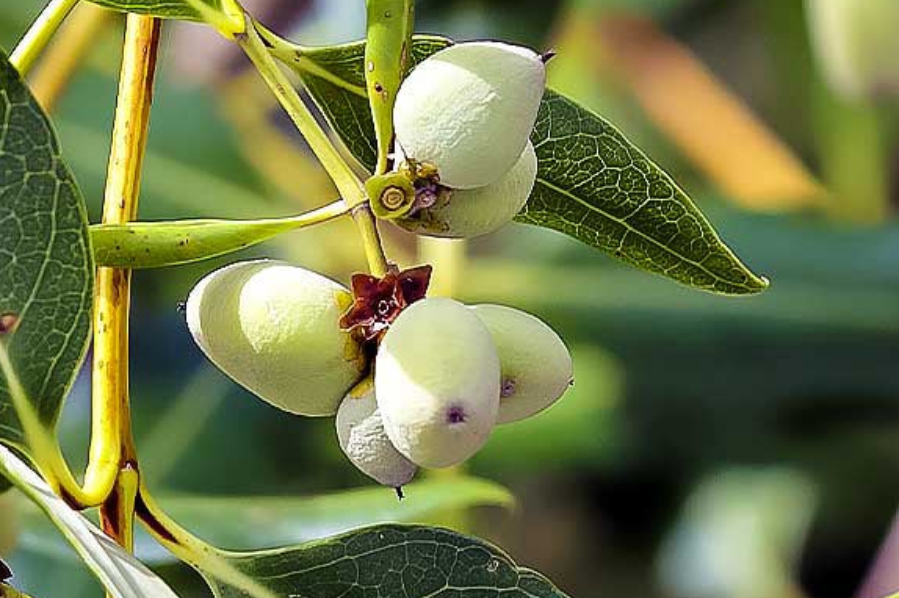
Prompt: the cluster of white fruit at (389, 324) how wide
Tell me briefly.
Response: 0.038 meters

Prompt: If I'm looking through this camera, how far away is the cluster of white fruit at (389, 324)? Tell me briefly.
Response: Depth: 0.302 meters.

